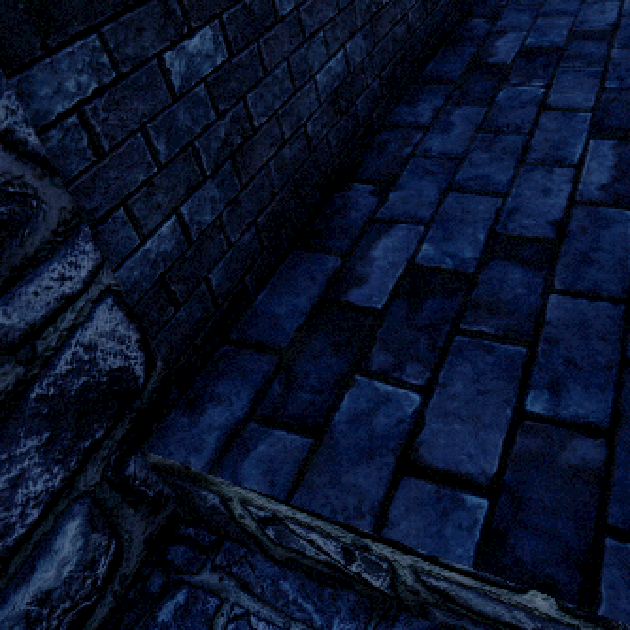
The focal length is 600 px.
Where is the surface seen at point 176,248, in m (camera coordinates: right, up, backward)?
(-0.45, 0.23, -2.00)

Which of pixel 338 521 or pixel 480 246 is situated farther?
pixel 480 246

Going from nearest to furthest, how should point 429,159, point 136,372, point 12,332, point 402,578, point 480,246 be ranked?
point 12,332 < point 402,578 < point 136,372 < point 480,246 < point 429,159

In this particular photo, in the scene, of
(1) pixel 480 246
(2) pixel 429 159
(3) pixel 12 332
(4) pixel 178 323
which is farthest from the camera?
(2) pixel 429 159

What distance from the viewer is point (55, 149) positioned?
5.01 ft

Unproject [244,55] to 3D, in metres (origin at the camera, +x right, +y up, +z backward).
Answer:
(-0.25, 0.94, -2.08)

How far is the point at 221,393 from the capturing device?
209cm

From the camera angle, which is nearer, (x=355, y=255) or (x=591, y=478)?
(x=591, y=478)

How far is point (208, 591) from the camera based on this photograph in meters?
2.14

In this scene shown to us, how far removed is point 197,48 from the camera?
6.13 feet

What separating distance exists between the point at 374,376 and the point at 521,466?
525 mm

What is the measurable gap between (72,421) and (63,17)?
1.05 m

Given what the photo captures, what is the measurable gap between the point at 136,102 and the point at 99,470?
3.49ft

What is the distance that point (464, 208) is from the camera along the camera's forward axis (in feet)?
8.23

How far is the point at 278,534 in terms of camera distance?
1.98m

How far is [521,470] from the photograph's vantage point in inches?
66.4

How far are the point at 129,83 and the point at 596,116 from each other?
2.28m

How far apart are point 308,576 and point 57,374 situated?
3.39 feet

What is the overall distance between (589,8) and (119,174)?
358 cm

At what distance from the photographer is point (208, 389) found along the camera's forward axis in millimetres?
2114

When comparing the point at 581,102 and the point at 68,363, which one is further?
the point at 581,102

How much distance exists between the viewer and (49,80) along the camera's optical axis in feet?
4.80

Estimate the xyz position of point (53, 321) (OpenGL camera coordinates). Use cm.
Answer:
(-66, 0, -161)
